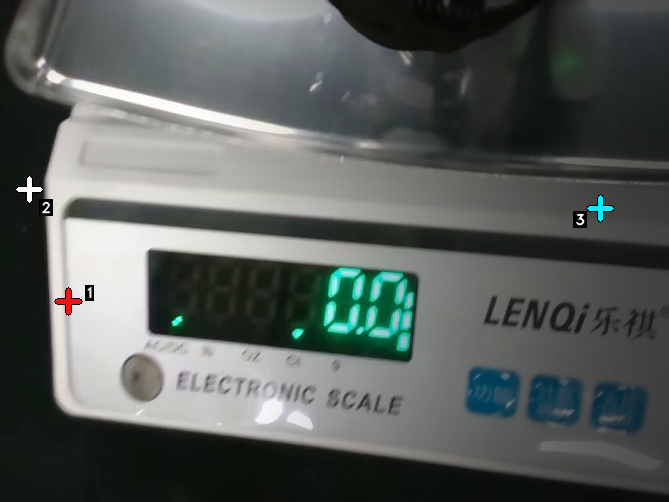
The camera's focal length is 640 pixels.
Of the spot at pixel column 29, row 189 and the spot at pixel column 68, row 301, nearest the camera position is the spot at pixel column 68, row 301.
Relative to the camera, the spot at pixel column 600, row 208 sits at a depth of 160 millimetres.
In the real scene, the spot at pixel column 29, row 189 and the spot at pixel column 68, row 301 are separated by 64 millimetres, point to point.
